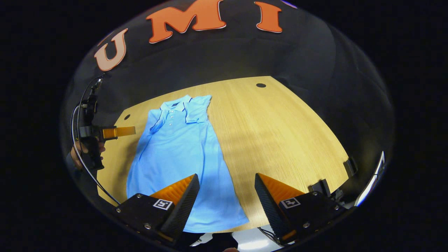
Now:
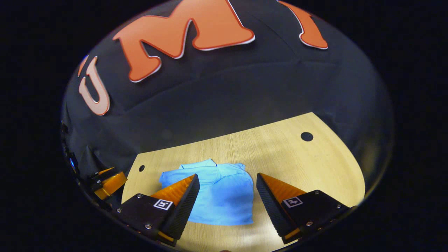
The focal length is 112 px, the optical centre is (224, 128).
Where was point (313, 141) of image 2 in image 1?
[266, 87]
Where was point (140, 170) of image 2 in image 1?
[125, 118]
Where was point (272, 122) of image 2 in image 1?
[235, 79]
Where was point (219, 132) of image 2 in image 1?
[195, 82]
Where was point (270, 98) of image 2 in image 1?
[233, 59]
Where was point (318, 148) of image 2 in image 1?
[268, 91]
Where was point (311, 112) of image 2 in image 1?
[269, 76]
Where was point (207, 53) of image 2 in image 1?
[198, 31]
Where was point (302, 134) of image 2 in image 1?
[257, 84]
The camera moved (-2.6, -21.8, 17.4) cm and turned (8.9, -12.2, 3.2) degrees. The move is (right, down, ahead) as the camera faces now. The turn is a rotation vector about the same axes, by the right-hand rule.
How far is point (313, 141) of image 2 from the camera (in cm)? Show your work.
Match in image 1: (266, 87)
Lens distortion: too large to triangulate
Estimated depth: about 31.1 cm
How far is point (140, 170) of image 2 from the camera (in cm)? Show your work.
Match in image 1: (125, 118)
Lens distortion: too large to triangulate
Estimated depth: about 43.6 cm
